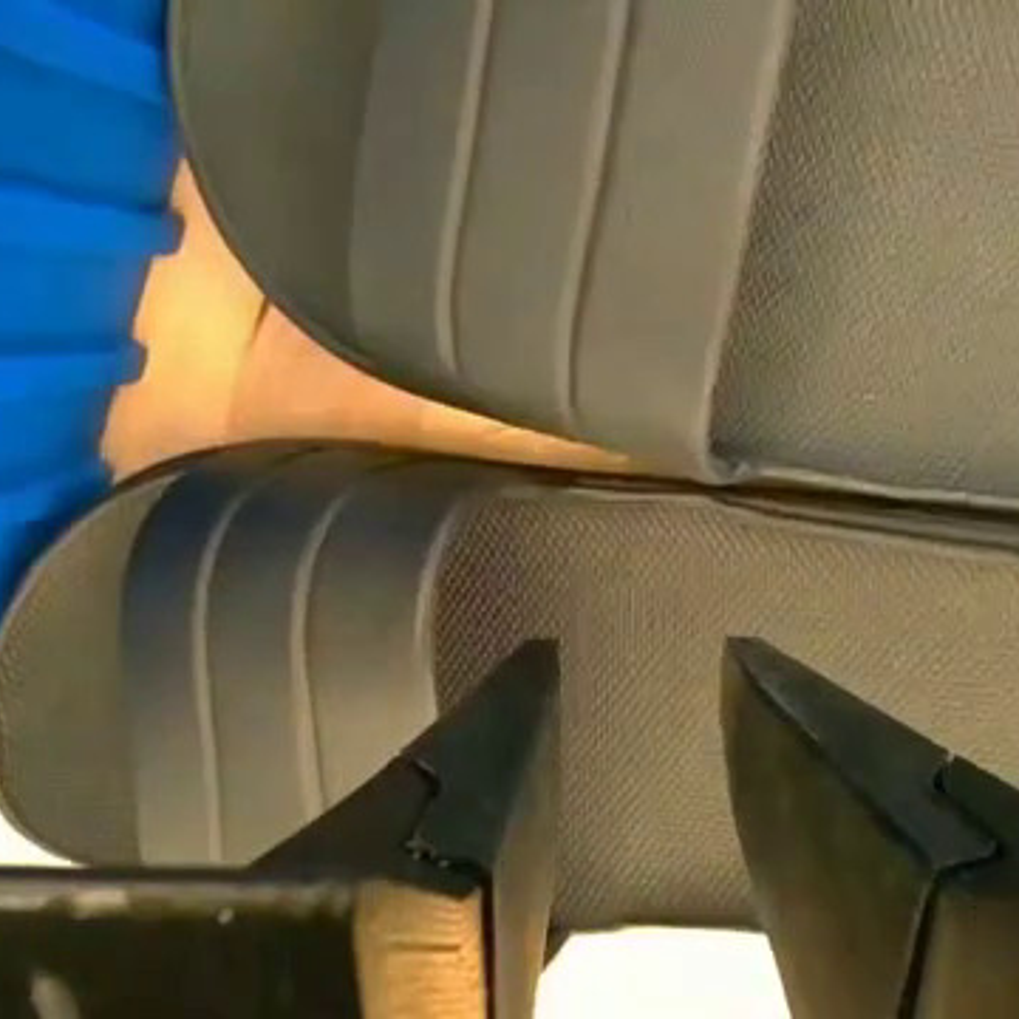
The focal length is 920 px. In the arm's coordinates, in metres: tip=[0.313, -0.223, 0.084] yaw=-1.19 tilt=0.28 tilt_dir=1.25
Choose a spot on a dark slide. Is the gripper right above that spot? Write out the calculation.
Dark slide: at (960, 253)
Going straight down, the gripper lands at: (663, 563)
Error right in the image ≈ 0.050 m
Error up in the image ≈ 0.055 m
Image right, in the arm's axes = (cos(yaw), sin(yaw)) = (cos(-1.19), sin(-1.19)) = (0.372, -0.928)
Image up, in the arm's axes = (-sin(yaw), cos(yaw)) = (0.928, 0.372)
Move = error right · image right + error up · image up = 0.050 · (0.372, -0.928) + 0.055 · (0.928, 0.372) = (0.070, -0.026) m
Goal = tip + move = (0.313, -0.223) + (0.070, -0.026) = (0.383, -0.249) m
Distance to move = √(0.070² + (-0.026)²) = 0.075 m
Lined up (within 0.02 m)? 0.075 ≥ 0.02, so no
